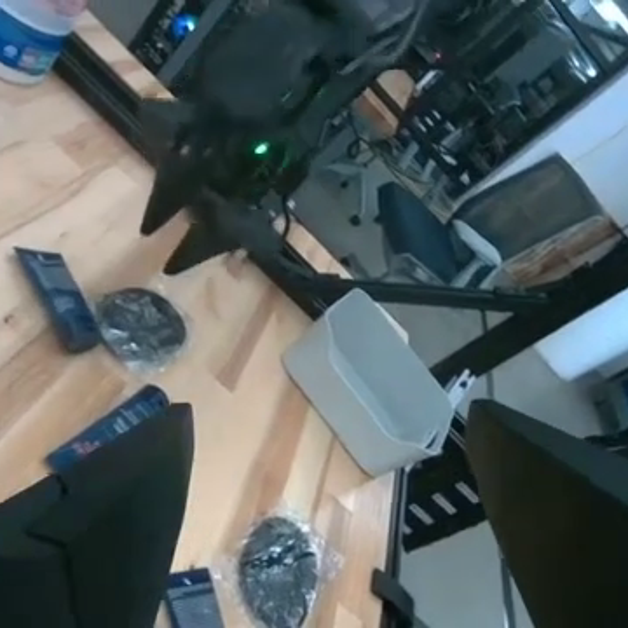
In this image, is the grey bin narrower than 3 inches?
no
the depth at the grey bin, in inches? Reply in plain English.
Measured from the camera, the grey bin is 24.2 inches away.
